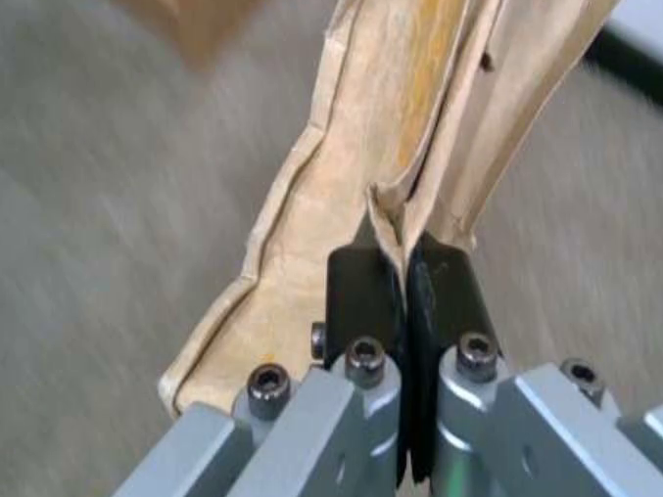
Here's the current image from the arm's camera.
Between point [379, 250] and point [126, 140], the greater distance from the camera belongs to point [126, 140].
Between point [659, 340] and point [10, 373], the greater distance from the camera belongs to point [659, 340].
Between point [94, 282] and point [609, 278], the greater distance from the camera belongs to point [609, 278].
